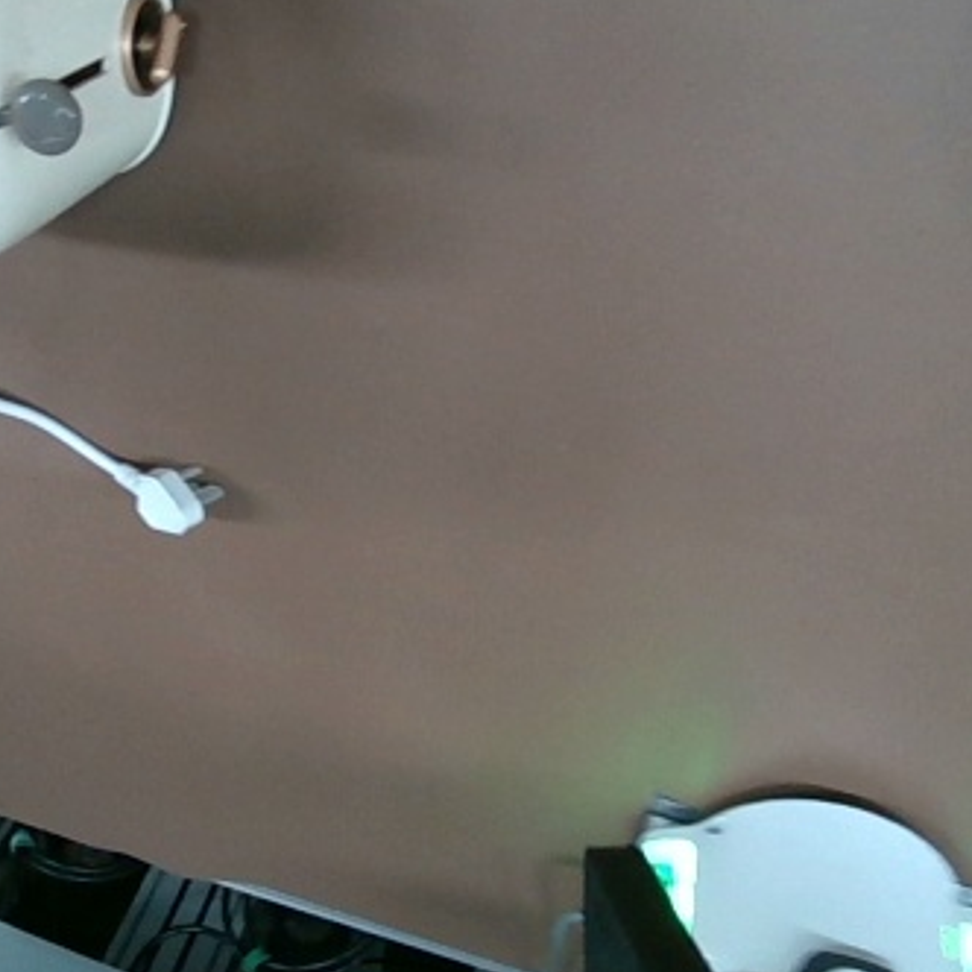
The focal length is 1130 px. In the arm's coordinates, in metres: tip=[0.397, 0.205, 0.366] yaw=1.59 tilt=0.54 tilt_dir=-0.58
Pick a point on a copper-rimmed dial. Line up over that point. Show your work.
Copper-rimmed dial: pixel (156, 39)
Spot straight below the gripper: (606, 114)
Offset right in the picture ≈ -0.174 m
Offset up in the picture ≈ 0.031 m
Picture right, in the arm's axes = (cos(yaw), sin(yaw)) = (cos(1.59), sin(1.59)) = (-0.019, 1.000)
Picture up, in the arm's axes = (-sin(yaw), cos(yaw)) = (-1.000, -0.019)
Move = offset right × picture right + offset up × picture up = -0.174 × (-0.019, 1.000) + 0.031 × (-1.000, -0.019) = (-0.028, -0.175) m
New position = tip + move = (0.397, 0.205) + (-0.028, -0.175) = (0.369, 0.030) m
Distance to move = √((-0.028)² + (-0.175)²) = 0.177 m
Lined up before the move (within 0.02 m)? 0.177 ≥ 0.02, so no
